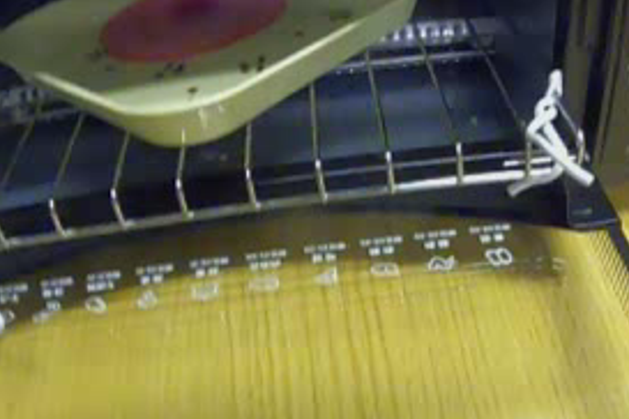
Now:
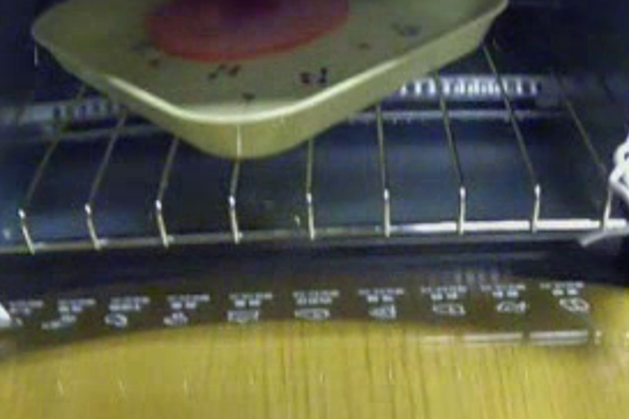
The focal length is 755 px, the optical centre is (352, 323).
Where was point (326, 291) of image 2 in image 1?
[275, 251]
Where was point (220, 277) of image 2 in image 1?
[179, 246]
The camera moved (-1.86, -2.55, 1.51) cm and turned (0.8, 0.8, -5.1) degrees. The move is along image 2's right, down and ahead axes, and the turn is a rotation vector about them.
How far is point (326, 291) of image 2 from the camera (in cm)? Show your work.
Match in image 1: (275, 251)
Lens distortion: too large to triangulate
Depth by eye: about 29.0 cm
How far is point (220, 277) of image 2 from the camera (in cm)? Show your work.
Match in image 1: (179, 246)
Lens distortion: too large to triangulate
Depth by eye: about 28.8 cm
